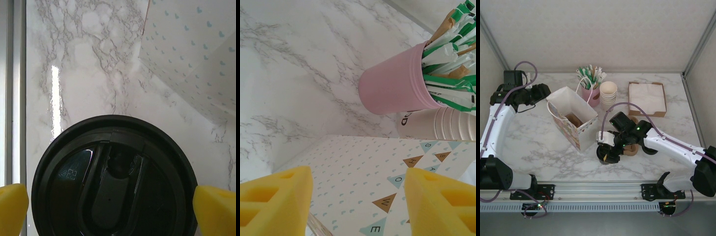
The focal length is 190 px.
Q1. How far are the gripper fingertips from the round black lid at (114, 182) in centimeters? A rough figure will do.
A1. 1 cm

